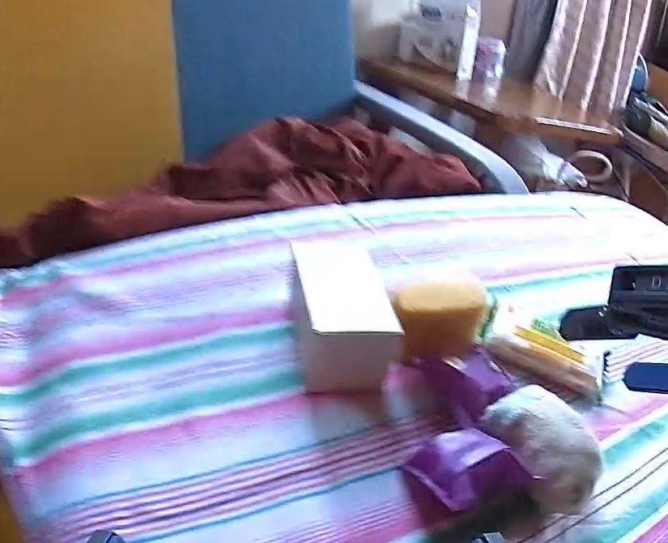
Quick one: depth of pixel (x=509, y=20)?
146.7 cm
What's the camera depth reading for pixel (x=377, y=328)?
28.3 cm
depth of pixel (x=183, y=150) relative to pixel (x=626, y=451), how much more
61.1 cm
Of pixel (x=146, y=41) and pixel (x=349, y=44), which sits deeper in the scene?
pixel (x=349, y=44)
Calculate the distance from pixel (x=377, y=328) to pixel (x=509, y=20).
160.0 cm
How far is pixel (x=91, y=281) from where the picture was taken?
37.0 cm
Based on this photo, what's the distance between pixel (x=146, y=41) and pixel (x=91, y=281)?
62.1 cm
